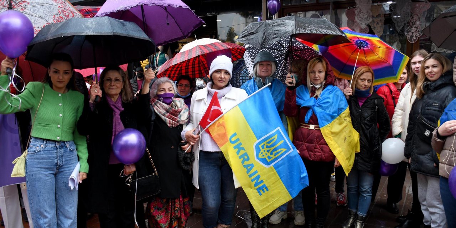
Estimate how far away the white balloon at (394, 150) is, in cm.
396.3
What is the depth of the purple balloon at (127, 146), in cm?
302.9
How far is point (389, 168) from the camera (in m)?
4.082
